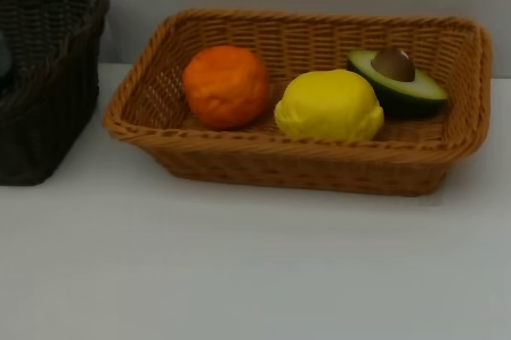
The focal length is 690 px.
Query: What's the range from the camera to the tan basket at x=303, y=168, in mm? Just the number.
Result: 533
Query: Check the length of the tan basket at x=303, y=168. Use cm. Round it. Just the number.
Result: 30
